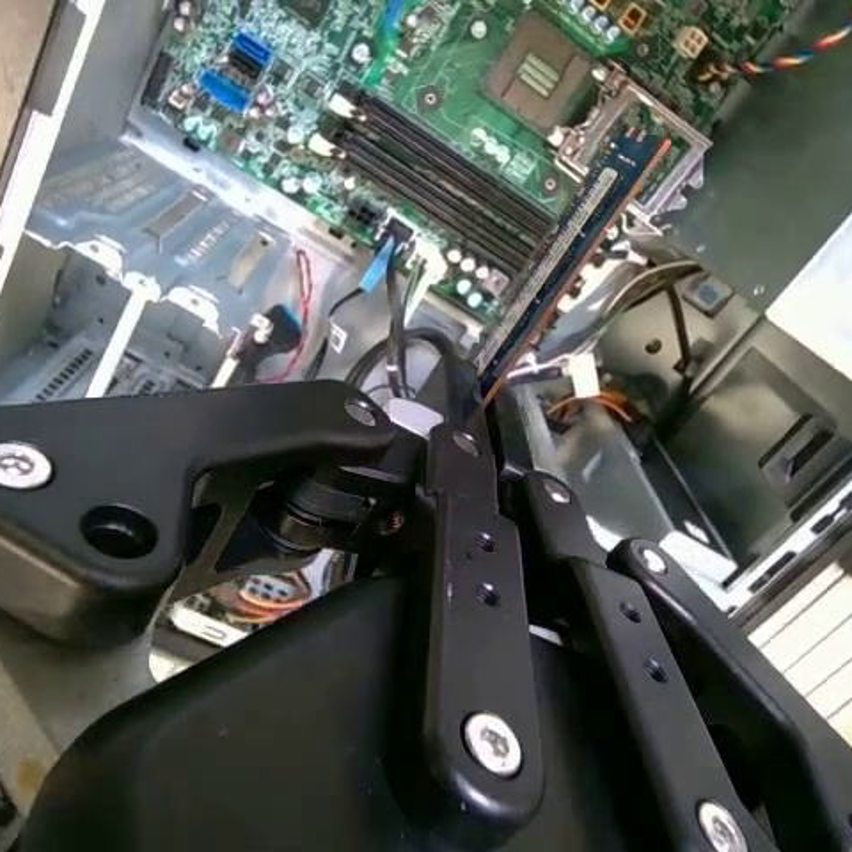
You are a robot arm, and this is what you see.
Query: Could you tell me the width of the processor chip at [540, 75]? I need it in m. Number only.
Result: 0.043
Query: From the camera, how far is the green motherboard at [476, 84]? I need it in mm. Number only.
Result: 345
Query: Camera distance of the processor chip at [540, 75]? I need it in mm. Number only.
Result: 344
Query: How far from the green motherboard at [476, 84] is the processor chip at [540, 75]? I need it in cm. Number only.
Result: 3.2
